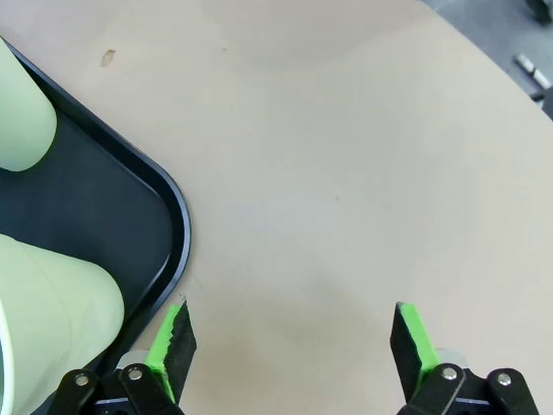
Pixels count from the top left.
(1) Tell me: the spot at (318,352) or the spot at (538,15), which is nearer the camera?
Solution: The spot at (318,352)
(2) Check which of the spot at (308,353) and the spot at (528,176) is farther from the camera.
Solution: The spot at (528,176)
(3) how far away is the spot at (528,176) from the spot at (538,15)
I need it in inches.
Solution: ~77.1 inches
(4) Where along the depth axis is the spot at (60,182), counting from the camera? I need it in inches.
Solution: ~9.4 inches
(5) Work out how far the spot at (127,16) is from the camera's viewpoint. I need it in inches.
Solution: ~10.7 inches
(6) How far from the camera would you say the spot at (200,39) is? I need it in inches.
Solution: ~10.8 inches
(7) If you stretched a string from the spot at (60,182) straight to the spot at (200,39), how long would it be? I need it in inches.
Solution: ~6.2 inches
